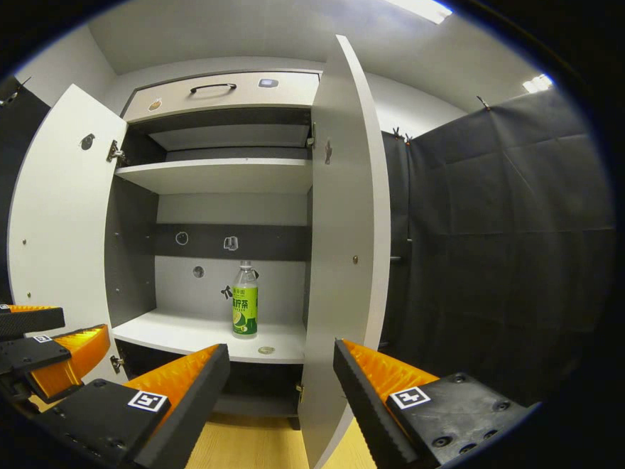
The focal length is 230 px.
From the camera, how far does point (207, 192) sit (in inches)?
25.05

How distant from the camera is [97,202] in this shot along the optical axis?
30.8cm

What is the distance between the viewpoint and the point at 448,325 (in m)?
0.797

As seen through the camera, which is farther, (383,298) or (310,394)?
(310,394)

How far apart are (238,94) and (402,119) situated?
1460mm

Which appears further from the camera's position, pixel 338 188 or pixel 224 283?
pixel 224 283

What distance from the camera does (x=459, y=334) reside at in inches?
28.64

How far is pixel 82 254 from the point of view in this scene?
0.865ft

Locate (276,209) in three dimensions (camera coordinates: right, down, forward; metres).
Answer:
(-0.110, -0.089, 0.696)

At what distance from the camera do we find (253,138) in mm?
600

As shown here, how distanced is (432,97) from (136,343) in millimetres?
3023

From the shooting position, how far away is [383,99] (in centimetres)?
159.6

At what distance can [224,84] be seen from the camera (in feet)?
1.332

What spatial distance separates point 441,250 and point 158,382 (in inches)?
43.49

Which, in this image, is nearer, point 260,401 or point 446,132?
point 260,401

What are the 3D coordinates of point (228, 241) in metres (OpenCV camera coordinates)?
(-0.255, 0.025, 0.658)

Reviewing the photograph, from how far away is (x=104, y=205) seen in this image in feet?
1.092

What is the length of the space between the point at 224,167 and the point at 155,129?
279mm

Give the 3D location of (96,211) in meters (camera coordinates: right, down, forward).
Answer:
(-0.433, -0.062, 0.307)

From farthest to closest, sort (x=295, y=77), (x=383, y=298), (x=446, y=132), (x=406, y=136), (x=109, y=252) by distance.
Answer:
1. (x=406, y=136)
2. (x=446, y=132)
3. (x=295, y=77)
4. (x=109, y=252)
5. (x=383, y=298)

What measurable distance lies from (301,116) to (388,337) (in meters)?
1.186

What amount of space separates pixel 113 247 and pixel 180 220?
273 mm

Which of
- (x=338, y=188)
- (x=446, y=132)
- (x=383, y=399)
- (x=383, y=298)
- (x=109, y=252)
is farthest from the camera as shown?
(x=446, y=132)
